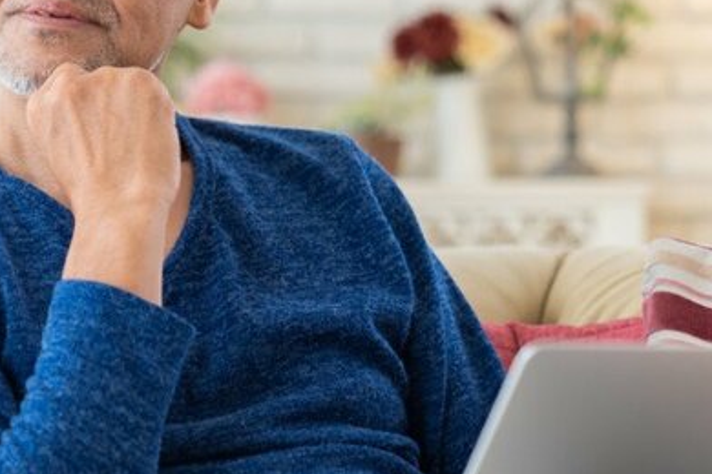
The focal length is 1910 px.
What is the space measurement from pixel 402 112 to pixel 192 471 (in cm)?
257

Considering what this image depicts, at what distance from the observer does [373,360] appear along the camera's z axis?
1.64 metres

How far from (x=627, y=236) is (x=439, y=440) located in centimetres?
222

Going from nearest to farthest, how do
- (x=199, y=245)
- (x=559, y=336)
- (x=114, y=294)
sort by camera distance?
(x=114, y=294) → (x=199, y=245) → (x=559, y=336)

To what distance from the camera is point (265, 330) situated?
5.11 ft

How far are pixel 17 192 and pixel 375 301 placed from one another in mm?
320

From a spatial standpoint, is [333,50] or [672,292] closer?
[672,292]

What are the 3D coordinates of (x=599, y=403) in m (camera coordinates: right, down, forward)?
(0.13, 0.09, 1.03)

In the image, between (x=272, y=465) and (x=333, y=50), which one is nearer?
(x=272, y=465)

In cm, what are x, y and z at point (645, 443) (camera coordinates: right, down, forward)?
(16, 12, 107)

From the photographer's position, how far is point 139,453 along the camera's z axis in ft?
4.28

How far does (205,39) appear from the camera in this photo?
4.10m

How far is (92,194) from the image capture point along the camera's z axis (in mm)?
1425

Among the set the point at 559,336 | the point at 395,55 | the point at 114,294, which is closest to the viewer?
the point at 114,294

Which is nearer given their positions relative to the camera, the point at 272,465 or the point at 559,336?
the point at 272,465

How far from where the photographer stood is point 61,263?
1512 mm

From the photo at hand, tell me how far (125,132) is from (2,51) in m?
0.20

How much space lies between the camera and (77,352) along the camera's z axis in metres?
1.30

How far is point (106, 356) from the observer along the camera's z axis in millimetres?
1302

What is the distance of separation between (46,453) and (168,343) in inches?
5.1

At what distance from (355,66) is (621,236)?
0.70m

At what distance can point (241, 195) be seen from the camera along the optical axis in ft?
5.47

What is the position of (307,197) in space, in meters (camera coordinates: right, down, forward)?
(-0.04, -0.04, 1.72)
